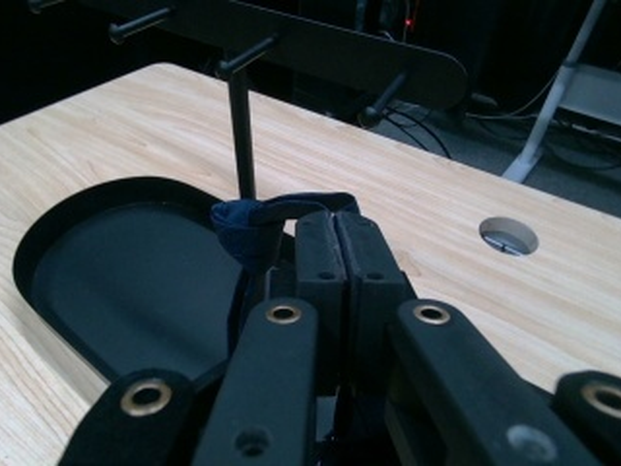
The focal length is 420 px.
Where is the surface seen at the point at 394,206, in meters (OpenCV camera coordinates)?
(0.079, -0.025, 0.399)

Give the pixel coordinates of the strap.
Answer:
(261, 228)

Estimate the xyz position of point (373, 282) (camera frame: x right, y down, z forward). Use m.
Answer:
(0.012, 0.009, 0.078)

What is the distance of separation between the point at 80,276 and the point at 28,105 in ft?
3.183

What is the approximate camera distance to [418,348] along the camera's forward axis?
6.3 cm

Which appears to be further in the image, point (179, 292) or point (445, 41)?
point (445, 41)

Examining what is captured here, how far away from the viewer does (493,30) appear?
4.324ft

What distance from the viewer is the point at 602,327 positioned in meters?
0.306

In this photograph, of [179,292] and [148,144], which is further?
[148,144]

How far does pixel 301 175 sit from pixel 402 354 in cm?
37.1

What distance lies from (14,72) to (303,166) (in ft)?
3.127

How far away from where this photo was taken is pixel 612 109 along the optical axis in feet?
4.424

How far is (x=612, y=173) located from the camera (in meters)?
1.571

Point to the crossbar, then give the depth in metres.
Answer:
[323,49], 0.194 metres

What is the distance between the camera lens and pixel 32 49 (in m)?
1.008

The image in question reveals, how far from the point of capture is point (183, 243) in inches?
13.85

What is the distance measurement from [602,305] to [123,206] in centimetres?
40.4

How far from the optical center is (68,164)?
43.8cm

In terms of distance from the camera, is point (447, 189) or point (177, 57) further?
point (177, 57)
